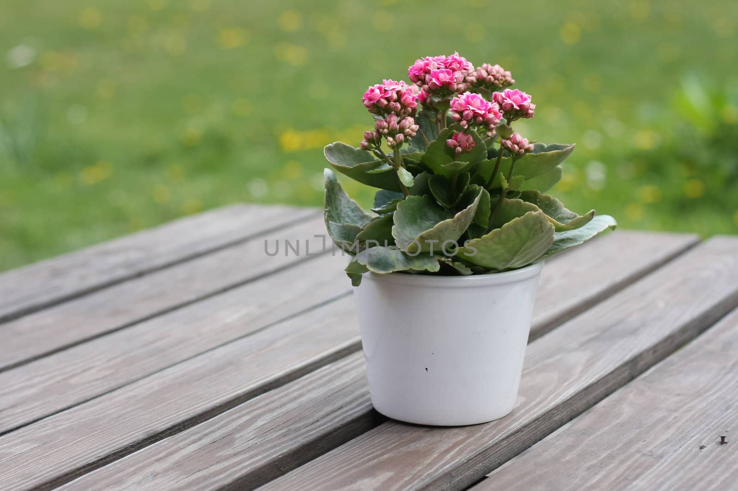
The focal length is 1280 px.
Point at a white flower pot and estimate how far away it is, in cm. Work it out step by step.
Pixel: (446, 343)
Opposite edges: (366, 361), (530, 324)
Span in the image = √((530 − 366)² + (361 − 324)²) = 168 px
Actual span ≈ 12.0 cm
Distance from the camera = focal length × actual span ÷ span in the image = 1280 × 12.0 ÷ 168 = 91.4 cm
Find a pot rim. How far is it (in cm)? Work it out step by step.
Pixel: (459, 278)
Opposite edges: (360, 286), (540, 271)
Span in the image = √((540 − 360)² + (286 − 271)²) = 181 px
Actual span ≈ 12.6 cm
Distance from the camera = focal length × actual span ÷ span in the image = 1280 × 12.6 ÷ 181 = 89.1 cm
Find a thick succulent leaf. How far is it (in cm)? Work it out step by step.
Pixel: (511, 243)
Opposite edges: (461, 260), (553, 228)
Span in the image = √((553 − 461)² + (260 − 228)²) = 97 px
Actual span ≈ 6.7 cm
Distance from the camera = focal length × actual span ÷ span in the image = 1280 × 6.7 ÷ 97 = 88.4 cm
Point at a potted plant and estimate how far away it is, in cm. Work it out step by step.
Pixel: (449, 239)
Opposite edges: (443, 424), (455, 53)
Span in the image = √((455 − 443)² + (424 − 53)²) = 371 px
Actual span ≈ 26.5 cm
Distance from the camera = focal length × actual span ÷ span in the image = 1280 × 26.5 ÷ 371 = 91.4 cm
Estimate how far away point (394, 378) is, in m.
0.926
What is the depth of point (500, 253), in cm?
88.1
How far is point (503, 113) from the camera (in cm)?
88.6
